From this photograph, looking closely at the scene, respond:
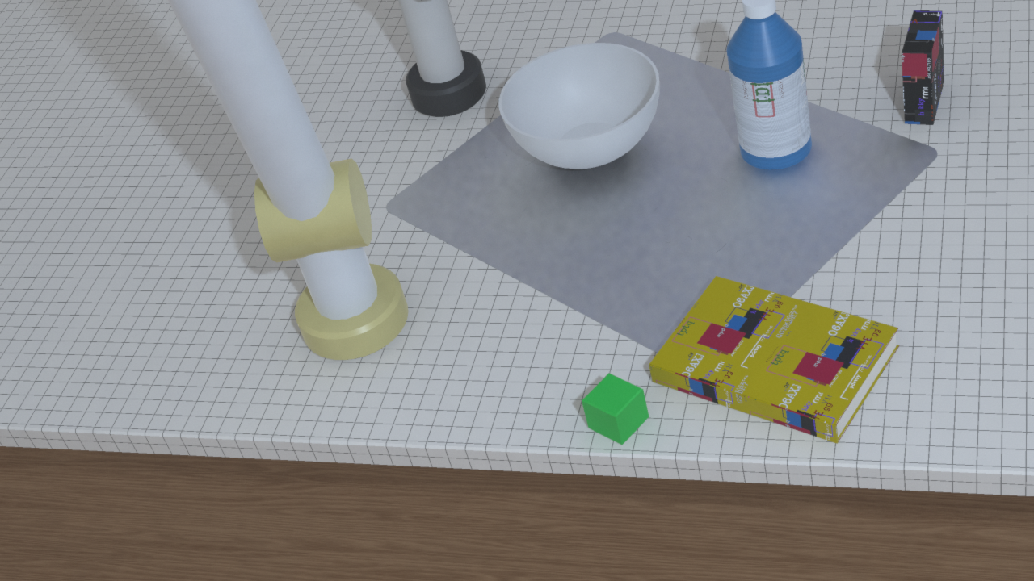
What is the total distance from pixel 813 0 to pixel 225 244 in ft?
2.255

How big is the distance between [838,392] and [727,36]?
56.4cm

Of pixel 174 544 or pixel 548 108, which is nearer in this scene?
pixel 548 108

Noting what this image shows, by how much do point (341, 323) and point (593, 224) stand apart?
26.5 cm

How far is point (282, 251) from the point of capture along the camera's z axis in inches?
54.33

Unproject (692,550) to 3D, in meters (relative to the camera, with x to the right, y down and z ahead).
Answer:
(0.222, 0.330, 2.004)

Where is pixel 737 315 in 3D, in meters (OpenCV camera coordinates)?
(0.190, 0.022, 1.365)

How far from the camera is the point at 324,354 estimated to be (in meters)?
1.457

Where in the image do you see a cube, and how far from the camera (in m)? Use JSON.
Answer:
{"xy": [615, 408], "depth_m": 1.295}

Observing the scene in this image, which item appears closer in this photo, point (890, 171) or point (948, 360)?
point (948, 360)

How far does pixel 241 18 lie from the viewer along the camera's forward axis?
1.176 m

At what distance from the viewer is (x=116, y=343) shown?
1.542 meters

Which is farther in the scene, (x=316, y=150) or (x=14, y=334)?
(x=14, y=334)

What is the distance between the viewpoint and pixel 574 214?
5.064 feet

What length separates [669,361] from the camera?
1342 millimetres

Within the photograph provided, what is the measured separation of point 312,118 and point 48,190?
304 mm

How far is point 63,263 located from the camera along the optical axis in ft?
5.430

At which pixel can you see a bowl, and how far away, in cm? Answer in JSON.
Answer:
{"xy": [582, 103], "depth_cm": 165.0}

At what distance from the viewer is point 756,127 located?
1.503m
